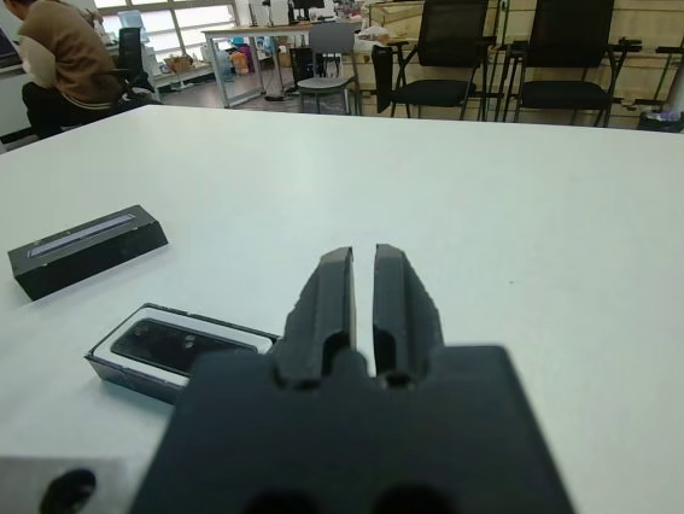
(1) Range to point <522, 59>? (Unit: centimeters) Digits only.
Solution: 219
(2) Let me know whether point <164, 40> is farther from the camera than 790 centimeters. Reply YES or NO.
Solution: NO
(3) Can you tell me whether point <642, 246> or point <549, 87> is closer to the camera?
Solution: point <642, 246>
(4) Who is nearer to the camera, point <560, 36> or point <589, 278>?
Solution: point <589, 278>
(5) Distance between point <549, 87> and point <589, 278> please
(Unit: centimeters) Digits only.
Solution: 239
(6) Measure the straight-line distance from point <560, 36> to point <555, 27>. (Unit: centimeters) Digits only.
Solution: 6
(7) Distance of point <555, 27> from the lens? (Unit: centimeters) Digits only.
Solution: 206
